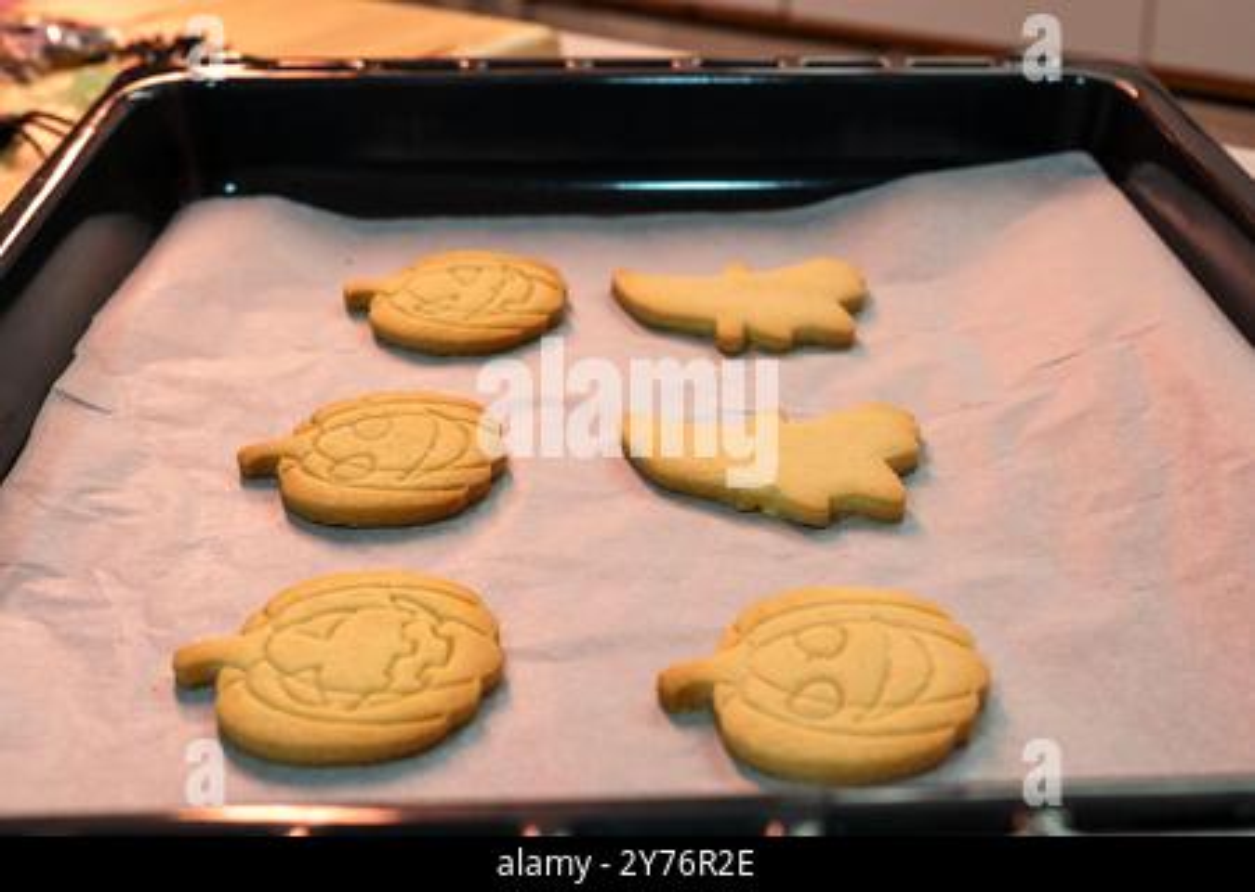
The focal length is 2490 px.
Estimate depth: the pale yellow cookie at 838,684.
56 cm
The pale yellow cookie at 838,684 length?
7 cm
